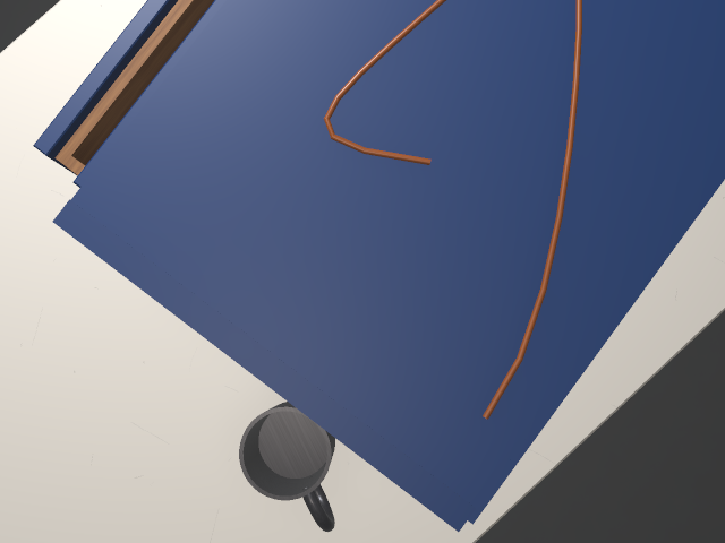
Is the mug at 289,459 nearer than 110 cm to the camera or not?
Yes
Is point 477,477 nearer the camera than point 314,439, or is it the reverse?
point 477,477
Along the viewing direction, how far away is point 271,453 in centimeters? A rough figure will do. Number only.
76
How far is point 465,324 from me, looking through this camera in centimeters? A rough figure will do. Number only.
48
